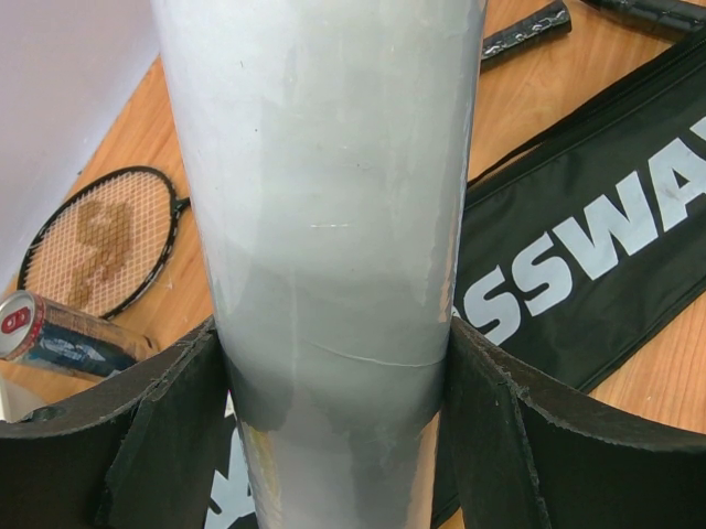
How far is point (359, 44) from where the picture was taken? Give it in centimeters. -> 7.2
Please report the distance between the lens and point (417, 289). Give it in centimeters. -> 9.8
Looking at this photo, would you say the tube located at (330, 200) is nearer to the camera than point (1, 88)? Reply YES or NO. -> YES
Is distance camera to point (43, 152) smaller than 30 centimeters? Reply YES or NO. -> NO
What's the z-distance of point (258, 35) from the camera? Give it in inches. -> 2.8
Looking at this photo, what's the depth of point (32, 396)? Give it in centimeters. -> 44.2
